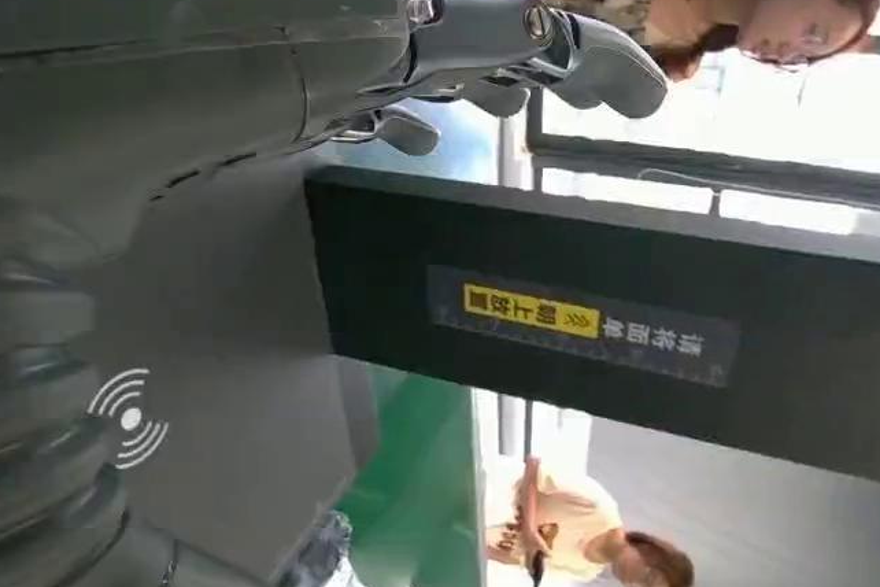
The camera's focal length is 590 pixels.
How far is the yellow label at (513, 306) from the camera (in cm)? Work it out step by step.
Physical size ≈ 9.1 cm
Edges: (464, 297), (600, 324)
Size in the image = √((600 − 464)² + (324 − 297)²) = 139 px
Distance from the camera = focal length × physical size / size in the image = 590 × 9.1 / 139 = 38.6 cm
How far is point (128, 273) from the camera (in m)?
0.279
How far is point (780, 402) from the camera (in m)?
0.345
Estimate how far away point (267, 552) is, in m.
0.413
